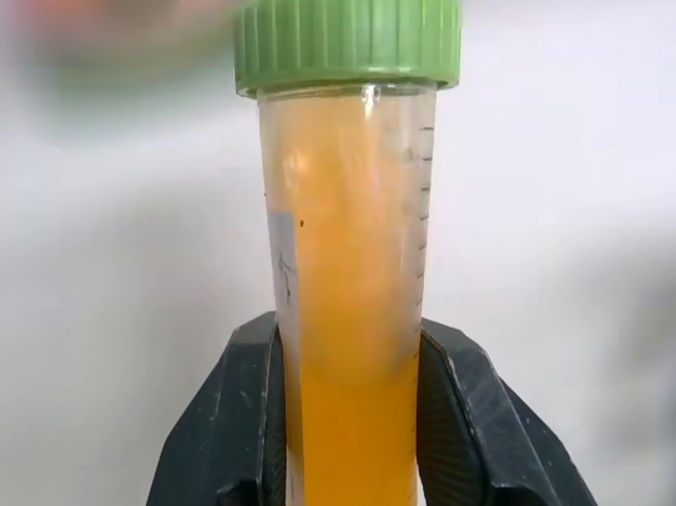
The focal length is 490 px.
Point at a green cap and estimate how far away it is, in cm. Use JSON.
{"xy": [301, 36], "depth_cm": 6.0}
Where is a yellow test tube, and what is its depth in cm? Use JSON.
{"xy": [344, 67], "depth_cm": 6.0}
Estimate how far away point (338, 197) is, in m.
0.066
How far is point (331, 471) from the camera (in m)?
0.080
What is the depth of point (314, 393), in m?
0.076
